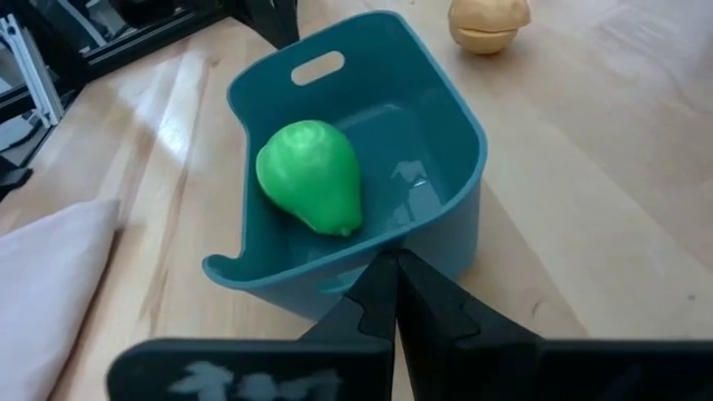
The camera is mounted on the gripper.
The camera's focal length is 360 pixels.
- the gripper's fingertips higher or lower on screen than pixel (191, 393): higher
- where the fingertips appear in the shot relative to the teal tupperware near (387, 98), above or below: below
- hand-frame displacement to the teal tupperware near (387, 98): right by 0.008 m, then up by 0.036 m, then forward by 0.143 m
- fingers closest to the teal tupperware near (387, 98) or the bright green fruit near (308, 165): the bright green fruit
